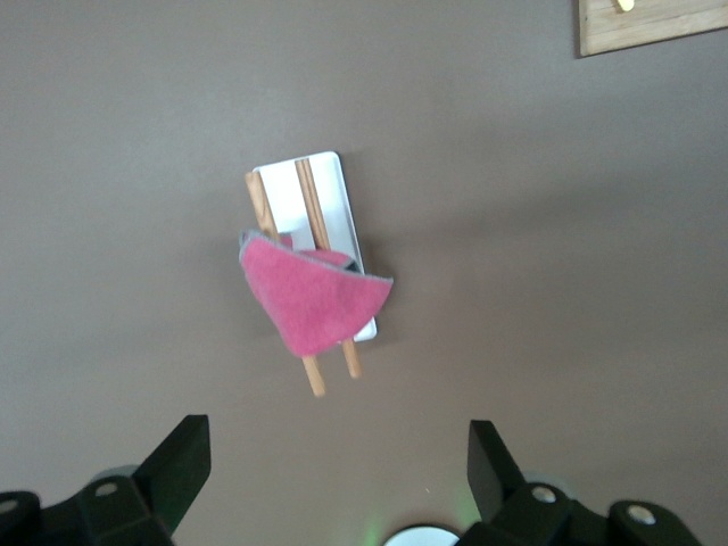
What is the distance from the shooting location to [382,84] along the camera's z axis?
1.598ft

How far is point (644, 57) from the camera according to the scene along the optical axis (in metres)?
0.474

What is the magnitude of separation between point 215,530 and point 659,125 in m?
0.834

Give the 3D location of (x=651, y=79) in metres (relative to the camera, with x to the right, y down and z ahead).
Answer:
(0.312, -0.219, 0.481)

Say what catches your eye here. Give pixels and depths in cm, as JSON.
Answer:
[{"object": "white tray", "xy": [339, 193], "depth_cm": 52.5}, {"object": "cloth", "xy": [313, 298], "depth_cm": 42.5}]

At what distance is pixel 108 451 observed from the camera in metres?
0.647

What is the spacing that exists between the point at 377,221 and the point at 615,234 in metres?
0.293

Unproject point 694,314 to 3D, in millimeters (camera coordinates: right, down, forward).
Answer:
(424, 48, 567)

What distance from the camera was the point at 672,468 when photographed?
0.644m

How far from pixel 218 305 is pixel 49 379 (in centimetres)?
27.4

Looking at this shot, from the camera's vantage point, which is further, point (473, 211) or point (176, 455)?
point (473, 211)

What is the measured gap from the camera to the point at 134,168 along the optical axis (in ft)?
1.700

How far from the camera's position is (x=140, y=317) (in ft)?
1.900

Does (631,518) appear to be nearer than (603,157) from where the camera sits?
Yes

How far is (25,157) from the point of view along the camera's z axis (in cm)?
51.6

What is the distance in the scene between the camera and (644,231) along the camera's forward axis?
534 millimetres

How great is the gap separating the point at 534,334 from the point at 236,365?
40.2 centimetres

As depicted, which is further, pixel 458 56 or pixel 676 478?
pixel 676 478
